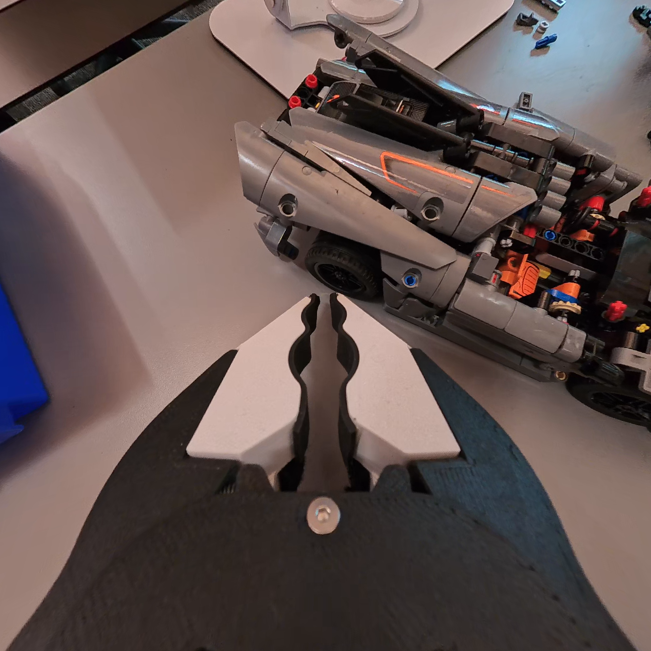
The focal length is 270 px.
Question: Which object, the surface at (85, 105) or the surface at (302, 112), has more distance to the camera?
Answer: the surface at (85, 105)

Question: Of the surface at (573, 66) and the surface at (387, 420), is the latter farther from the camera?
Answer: no

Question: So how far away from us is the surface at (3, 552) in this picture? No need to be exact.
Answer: 14 cm

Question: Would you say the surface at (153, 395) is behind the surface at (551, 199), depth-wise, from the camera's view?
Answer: yes

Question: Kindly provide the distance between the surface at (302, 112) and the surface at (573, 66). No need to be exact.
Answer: 26 cm

